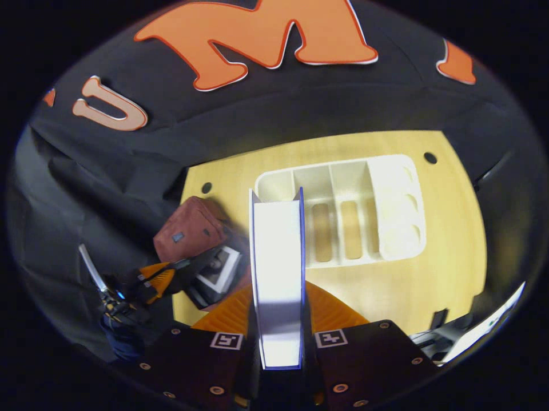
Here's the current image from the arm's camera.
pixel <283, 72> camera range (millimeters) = 267
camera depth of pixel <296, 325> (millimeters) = 113
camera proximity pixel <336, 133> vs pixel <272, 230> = pixel <272, 230>
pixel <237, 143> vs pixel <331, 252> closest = pixel <331, 252>
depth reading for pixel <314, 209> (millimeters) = 525
